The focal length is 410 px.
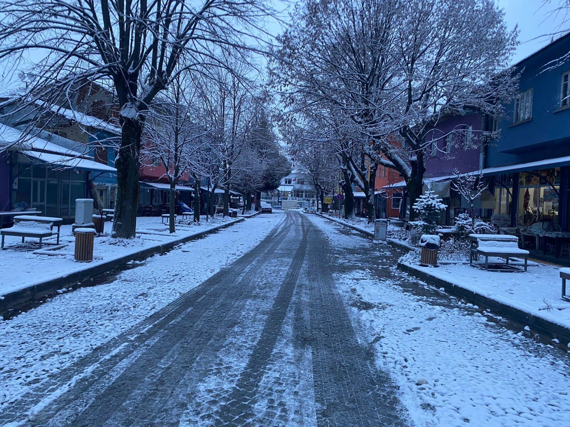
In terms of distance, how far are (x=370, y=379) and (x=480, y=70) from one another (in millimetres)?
14952

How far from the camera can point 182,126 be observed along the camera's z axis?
18.5 meters

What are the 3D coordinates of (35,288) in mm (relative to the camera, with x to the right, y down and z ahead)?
(-4124, 1243, 6684)

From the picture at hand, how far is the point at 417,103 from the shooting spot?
641 inches

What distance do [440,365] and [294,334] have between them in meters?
1.81

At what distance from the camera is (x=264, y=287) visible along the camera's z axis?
799cm

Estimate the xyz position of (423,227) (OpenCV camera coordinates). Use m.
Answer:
(4.36, 0.44, 12.78)

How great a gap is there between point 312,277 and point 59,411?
6.45m

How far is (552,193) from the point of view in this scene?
14109mm

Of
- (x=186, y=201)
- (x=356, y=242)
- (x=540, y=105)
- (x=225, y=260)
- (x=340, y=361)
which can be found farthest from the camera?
(x=186, y=201)

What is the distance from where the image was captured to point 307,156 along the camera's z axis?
101 ft

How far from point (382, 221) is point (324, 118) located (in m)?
5.32

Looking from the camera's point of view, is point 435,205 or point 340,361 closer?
point 340,361

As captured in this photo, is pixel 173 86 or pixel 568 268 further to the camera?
pixel 173 86

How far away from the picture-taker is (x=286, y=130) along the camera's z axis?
17969 mm

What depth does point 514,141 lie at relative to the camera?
49.4 feet

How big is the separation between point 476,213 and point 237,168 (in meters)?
16.8

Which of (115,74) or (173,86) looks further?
(173,86)

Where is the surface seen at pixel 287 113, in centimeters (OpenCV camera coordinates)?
(10, -379, 1533)

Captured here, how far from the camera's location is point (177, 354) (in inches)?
177

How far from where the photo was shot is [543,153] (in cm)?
1405

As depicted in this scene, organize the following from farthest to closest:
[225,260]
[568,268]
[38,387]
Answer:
[225,260], [568,268], [38,387]

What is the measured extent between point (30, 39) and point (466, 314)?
11.5 m
